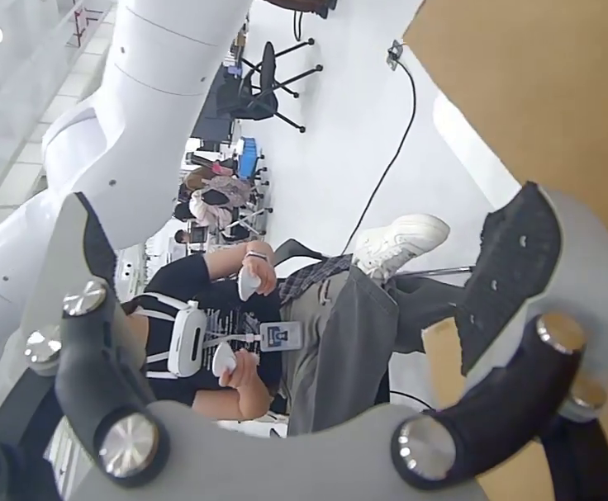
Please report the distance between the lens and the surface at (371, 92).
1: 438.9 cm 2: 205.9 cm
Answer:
2
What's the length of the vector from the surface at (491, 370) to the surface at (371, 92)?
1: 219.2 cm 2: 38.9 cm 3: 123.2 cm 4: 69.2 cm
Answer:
1
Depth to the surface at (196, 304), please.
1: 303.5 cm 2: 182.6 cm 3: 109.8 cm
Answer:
3
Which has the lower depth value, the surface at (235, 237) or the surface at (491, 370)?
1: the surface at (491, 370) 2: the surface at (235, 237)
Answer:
1
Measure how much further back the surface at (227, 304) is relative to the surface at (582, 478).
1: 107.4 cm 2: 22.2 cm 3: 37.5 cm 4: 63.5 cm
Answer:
1
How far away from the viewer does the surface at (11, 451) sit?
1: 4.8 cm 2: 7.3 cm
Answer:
2
